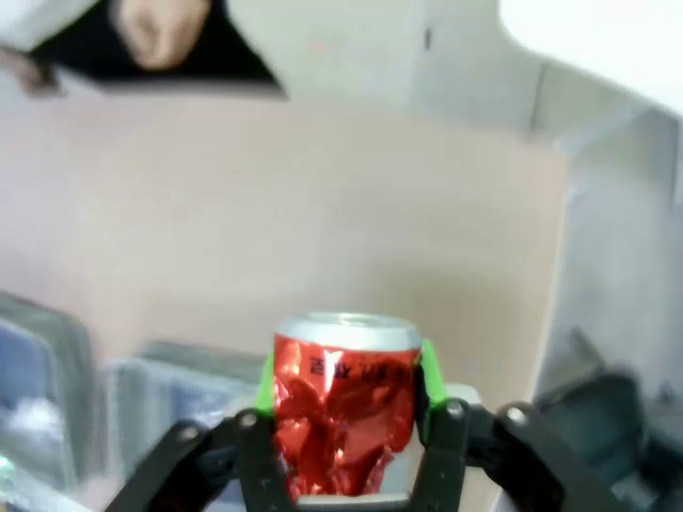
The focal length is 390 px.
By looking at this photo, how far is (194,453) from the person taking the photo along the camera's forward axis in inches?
3.57

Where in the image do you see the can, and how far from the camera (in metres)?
(345,397), 0.108 metres

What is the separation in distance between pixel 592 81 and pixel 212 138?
1449mm

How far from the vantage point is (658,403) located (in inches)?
44.10

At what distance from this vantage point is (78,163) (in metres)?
0.393

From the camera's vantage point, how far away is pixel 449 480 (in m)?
0.079

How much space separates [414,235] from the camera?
14.04 inches

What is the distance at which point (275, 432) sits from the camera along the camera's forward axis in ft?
0.353

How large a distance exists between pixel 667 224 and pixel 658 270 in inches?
7.34

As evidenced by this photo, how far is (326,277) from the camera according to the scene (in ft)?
1.198

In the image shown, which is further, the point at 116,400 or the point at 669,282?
the point at 669,282

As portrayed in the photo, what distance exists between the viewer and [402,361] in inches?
4.55

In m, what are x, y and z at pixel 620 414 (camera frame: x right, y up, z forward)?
(0.743, -0.396, 0.782)

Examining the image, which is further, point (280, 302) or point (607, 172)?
point (607, 172)

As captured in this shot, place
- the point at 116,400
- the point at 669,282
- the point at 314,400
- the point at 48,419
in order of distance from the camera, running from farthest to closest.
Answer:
the point at 669,282 > the point at 48,419 > the point at 116,400 > the point at 314,400

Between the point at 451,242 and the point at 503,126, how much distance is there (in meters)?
1.033

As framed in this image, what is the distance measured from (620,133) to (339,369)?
5.115 feet

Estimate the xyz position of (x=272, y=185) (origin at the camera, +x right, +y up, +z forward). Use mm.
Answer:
(-63, 76, 369)
